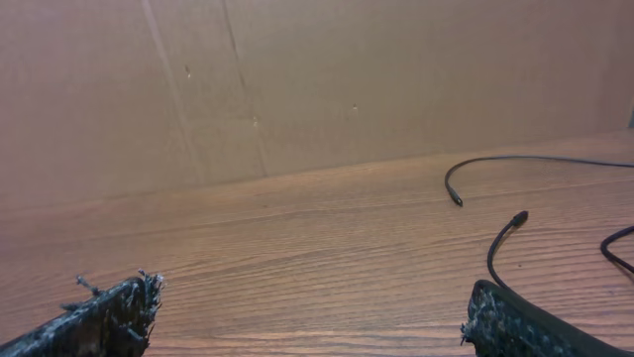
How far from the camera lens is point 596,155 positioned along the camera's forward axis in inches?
19.74

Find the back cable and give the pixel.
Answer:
(515,157)

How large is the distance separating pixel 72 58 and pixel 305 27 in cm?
44.4

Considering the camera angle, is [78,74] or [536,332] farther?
[78,74]

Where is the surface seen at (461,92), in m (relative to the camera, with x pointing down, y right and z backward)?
(-0.148, 0.259, -0.566)

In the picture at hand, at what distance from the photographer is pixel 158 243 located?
50.2 centimetres

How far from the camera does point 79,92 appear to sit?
2.053ft

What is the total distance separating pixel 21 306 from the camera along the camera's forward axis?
0.419 metres

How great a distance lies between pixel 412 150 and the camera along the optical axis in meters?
0.617

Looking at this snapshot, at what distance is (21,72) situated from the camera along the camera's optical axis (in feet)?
2.031

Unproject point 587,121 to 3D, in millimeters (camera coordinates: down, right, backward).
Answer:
(-98, 489, -568)

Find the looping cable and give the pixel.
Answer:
(492,253)

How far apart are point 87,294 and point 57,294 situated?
1.97 inches

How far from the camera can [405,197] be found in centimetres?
49.2

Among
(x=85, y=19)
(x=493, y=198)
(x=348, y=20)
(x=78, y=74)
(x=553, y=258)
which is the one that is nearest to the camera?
(x=553, y=258)

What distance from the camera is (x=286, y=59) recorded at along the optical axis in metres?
0.567

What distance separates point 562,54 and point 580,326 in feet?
1.512

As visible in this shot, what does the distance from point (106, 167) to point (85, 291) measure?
0.348 metres

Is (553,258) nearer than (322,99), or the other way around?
(553,258)
